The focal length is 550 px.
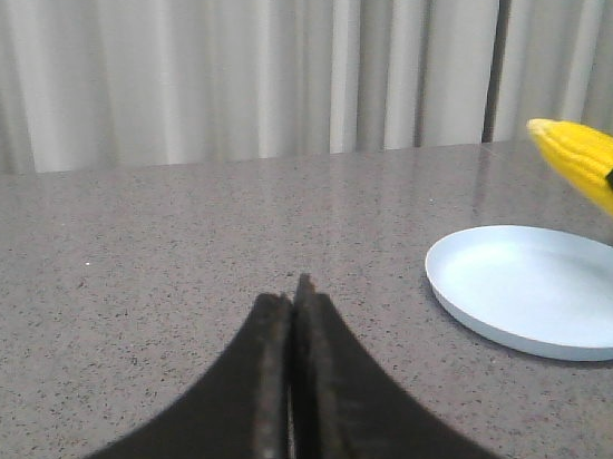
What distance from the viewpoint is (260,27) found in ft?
2.374

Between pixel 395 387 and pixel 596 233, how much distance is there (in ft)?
1.845

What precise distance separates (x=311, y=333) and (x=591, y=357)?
0.340m

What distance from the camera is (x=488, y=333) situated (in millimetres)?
395

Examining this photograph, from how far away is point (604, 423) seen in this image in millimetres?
335

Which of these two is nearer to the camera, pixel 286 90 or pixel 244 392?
pixel 244 392

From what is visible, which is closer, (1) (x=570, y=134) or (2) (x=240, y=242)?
(1) (x=570, y=134)

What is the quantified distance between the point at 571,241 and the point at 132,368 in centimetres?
39.5

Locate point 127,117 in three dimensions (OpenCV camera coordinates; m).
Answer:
(-0.250, -0.157, 0.756)

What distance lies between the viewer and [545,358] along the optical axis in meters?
0.388

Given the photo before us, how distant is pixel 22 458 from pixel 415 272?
329 millimetres

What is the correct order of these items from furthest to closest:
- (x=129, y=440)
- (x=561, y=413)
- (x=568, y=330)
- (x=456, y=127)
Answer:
(x=456, y=127)
(x=568, y=330)
(x=561, y=413)
(x=129, y=440)

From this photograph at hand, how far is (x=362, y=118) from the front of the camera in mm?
828

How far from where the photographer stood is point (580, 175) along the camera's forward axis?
0.434 meters

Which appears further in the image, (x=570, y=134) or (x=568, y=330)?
(x=570, y=134)

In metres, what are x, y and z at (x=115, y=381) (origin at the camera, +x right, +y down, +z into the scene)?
(-0.127, 0.101, 0.368)

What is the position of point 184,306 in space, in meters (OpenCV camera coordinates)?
(-0.099, 0.063, 0.447)

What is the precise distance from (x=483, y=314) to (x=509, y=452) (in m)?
0.130

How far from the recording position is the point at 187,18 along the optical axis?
70.9 centimetres

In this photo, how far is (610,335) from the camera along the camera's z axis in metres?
0.404

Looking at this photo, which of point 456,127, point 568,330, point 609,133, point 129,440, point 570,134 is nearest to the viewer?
point 129,440

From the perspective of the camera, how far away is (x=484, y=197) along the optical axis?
0.658 meters

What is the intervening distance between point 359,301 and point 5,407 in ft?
0.858
